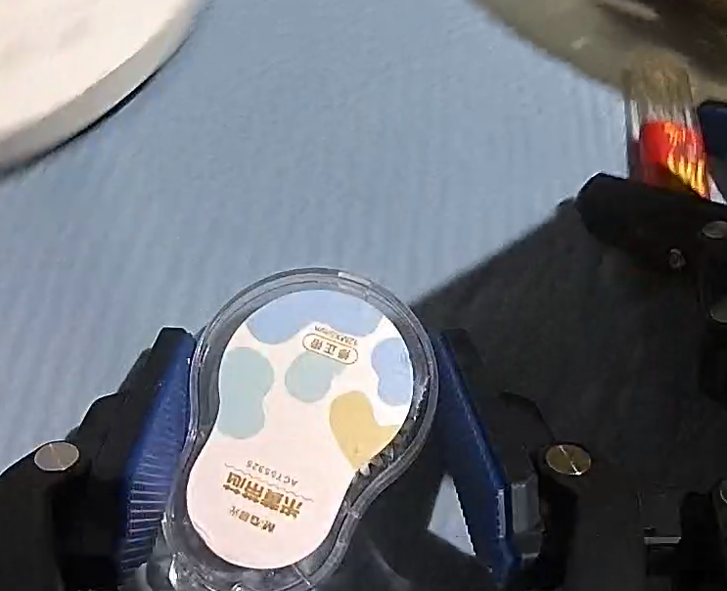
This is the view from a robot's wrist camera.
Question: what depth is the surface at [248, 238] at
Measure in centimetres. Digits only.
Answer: 14.1

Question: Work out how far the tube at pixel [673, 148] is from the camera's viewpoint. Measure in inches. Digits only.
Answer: 6.1

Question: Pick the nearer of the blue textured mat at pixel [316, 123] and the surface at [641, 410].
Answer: surface at [641, 410]

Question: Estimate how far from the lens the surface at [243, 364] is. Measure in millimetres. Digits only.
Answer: 117

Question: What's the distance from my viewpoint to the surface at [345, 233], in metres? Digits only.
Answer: 0.145

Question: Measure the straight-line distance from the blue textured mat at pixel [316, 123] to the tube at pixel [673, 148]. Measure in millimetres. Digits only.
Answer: 104

